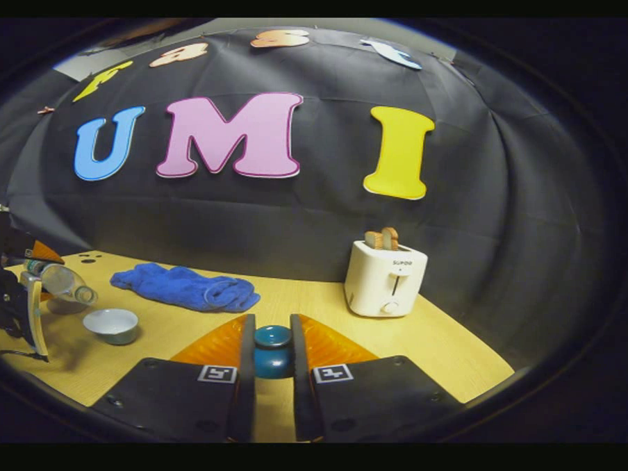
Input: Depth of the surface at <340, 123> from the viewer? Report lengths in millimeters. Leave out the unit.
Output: 430
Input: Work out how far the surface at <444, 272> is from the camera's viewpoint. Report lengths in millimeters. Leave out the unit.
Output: 551
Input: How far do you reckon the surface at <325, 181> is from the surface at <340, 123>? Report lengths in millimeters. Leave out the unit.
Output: 177
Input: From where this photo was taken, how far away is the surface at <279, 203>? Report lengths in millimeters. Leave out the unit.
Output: 479
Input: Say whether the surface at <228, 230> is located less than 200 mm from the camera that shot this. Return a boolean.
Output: False
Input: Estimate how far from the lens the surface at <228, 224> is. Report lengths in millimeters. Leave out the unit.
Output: 483
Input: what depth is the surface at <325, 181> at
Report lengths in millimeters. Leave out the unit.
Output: 471
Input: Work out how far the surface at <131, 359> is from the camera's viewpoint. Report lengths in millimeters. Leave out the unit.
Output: 127
